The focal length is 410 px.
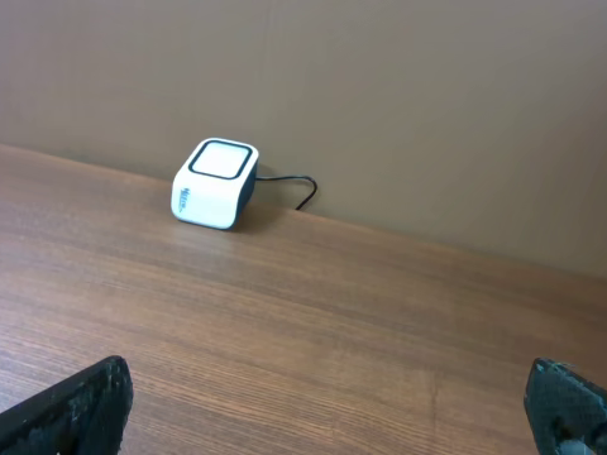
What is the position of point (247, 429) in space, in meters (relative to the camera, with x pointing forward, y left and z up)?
(0.294, 0.040, -0.143)

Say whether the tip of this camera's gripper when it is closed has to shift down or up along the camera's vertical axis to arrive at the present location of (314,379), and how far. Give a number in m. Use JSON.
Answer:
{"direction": "down", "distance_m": 0.093}

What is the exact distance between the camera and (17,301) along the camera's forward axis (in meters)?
0.380

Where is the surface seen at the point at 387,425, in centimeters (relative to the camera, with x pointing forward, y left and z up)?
(31.0, -6.5, -15.2)

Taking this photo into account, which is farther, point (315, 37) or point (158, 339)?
point (315, 37)

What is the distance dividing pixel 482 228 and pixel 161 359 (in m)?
0.493

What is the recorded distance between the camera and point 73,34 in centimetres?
63.6

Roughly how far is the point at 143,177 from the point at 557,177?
63.3 centimetres

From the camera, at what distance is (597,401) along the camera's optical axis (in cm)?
6.9

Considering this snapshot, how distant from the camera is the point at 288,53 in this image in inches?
22.78

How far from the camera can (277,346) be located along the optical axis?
0.372 meters

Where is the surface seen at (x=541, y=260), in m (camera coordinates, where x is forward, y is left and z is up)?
(0.619, -0.374, -0.053)

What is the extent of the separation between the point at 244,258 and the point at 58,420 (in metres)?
0.430

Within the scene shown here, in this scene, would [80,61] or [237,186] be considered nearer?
[237,186]

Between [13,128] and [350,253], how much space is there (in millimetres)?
621

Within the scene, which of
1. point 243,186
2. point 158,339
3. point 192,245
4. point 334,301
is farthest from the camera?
point 243,186

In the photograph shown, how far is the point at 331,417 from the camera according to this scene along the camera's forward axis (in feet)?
1.022

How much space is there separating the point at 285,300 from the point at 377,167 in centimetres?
27.9

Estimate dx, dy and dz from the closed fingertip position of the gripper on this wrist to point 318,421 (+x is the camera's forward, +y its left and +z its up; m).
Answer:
(0.212, -0.006, -0.111)

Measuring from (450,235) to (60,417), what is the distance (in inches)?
24.66

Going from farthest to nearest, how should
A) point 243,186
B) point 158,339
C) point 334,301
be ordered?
point 243,186 → point 334,301 → point 158,339

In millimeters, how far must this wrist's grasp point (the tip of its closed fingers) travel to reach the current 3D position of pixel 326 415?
243

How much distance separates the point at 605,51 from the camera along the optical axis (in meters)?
0.490

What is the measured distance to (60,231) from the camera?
496 mm

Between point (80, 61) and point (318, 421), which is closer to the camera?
point (318, 421)

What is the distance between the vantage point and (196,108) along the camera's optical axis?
2.105 ft

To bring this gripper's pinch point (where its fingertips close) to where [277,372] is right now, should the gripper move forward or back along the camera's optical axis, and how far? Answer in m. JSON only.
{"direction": "forward", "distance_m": 0.251}
